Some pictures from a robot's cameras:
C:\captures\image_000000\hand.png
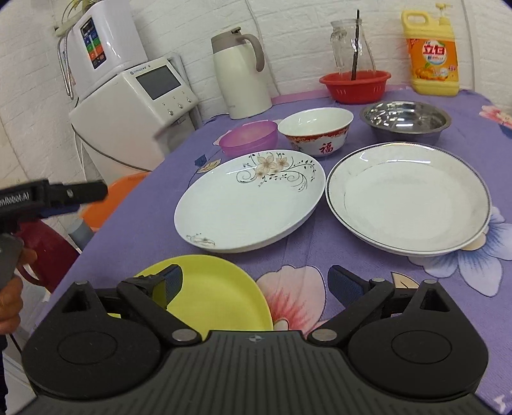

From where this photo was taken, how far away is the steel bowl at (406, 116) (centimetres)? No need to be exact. around 31 centimeters
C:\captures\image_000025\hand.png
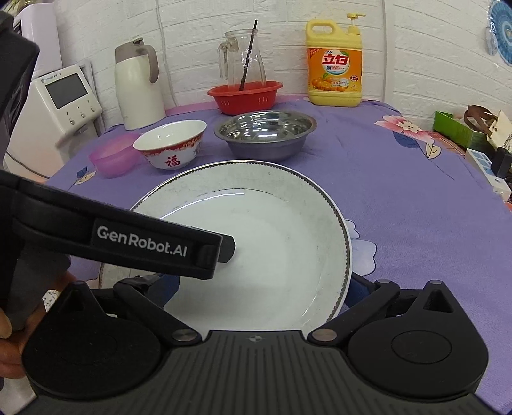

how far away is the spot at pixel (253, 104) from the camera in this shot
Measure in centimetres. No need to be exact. around 50 centimeters
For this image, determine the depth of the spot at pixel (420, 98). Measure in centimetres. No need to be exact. around 60 centimeters
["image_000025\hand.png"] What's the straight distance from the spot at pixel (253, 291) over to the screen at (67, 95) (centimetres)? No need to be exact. around 78 centimeters
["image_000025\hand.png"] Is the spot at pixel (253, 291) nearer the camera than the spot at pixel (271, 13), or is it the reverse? the spot at pixel (253, 291)
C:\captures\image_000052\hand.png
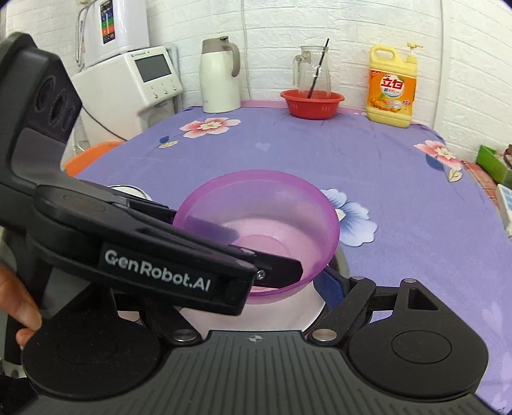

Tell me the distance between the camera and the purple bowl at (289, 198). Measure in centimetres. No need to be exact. around 15 centimeters
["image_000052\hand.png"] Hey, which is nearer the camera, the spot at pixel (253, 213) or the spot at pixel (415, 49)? the spot at pixel (253, 213)
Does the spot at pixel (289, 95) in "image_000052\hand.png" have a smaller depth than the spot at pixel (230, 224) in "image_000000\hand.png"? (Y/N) N
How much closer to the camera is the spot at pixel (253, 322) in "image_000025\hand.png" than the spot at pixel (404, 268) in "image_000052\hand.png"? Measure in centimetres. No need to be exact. 8 centimeters
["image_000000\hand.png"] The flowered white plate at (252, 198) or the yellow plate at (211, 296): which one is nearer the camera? the yellow plate
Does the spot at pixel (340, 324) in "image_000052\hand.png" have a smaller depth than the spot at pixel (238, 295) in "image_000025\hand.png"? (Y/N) Y
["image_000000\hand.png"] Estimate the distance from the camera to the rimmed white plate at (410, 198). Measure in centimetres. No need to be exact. around 21 centimeters
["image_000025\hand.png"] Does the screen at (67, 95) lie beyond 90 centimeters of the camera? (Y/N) N
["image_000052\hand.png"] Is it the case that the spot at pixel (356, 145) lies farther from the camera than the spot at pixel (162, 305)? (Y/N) Y
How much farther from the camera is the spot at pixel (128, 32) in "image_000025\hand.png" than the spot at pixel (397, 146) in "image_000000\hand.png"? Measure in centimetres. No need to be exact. 26 centimeters
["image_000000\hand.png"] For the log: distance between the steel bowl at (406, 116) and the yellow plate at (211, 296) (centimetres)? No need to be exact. around 37 centimeters
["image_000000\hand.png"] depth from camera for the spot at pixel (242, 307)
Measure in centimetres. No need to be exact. around 18 centimeters
